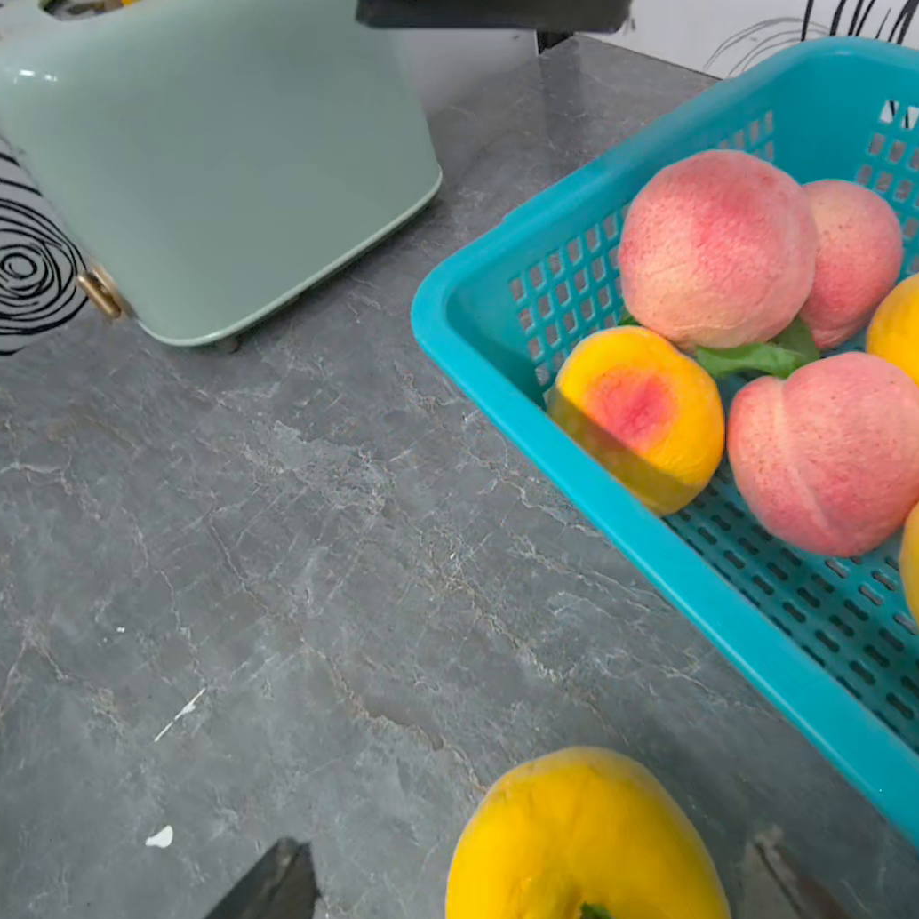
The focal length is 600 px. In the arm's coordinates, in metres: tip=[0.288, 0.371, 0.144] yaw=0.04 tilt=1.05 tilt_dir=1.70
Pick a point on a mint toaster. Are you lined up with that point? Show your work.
Mint toaster: at (210, 147)
Spot straight below the gripper: (574, 838)
Offset right in the picture ≈ -0.183 m
Offset up in the picture ≈ 0.299 m
Picture right, in the arm's axes = (cos(yaw), sin(yaw)) = (cos(0.04), sin(0.04)) = (0.999, 0.040)
Picture up, in the arm's axes = (-sin(yaw), cos(yaw)) = (-0.040, 0.999)
Move = offset right × picture right + offset up × picture up = -0.183 × (0.999, 0.040) + 0.299 × (-0.040, 0.999) = (-0.195, 0.291) m
Goal = tip + move = (0.288, 0.371) + (-0.195, 0.291) = (0.093, 0.662) m
Length of the move = √((-0.195)² + 0.291²) = 0.350 m
Lined up (within 0.02 m)? 0.350 ≥ 0.02, so no
